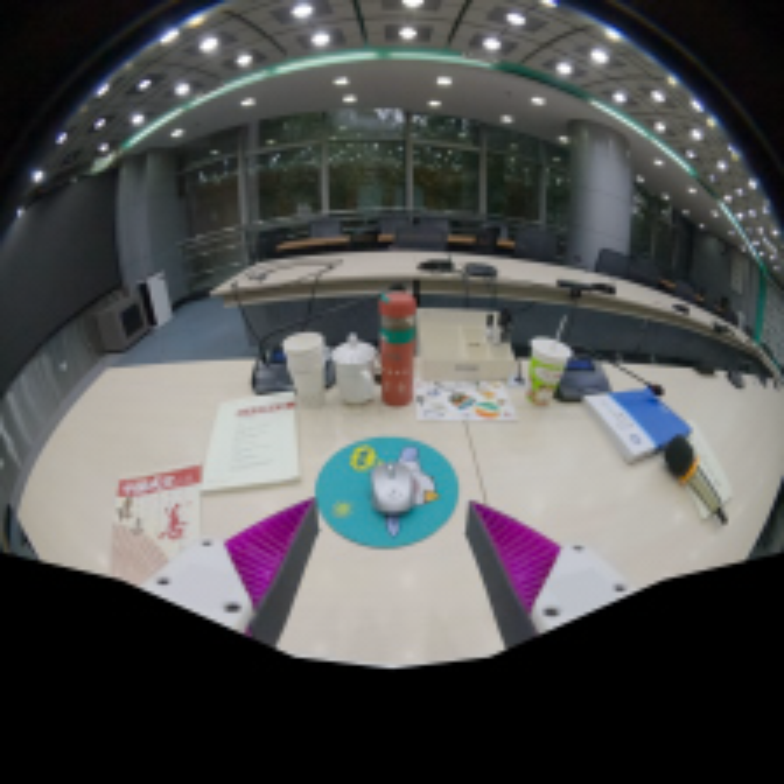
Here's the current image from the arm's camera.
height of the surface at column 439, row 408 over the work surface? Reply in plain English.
It's 0 mm up.
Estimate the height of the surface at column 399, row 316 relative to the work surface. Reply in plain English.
Its height is 191 mm.
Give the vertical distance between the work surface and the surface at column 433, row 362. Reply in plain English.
Its height is 45 mm.
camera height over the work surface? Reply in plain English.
It's 383 mm up.
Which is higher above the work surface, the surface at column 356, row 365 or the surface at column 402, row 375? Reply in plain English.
The surface at column 356, row 365 is higher.
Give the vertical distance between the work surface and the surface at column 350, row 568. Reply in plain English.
It's 0 mm up.
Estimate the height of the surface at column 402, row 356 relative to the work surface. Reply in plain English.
It's 113 mm up.
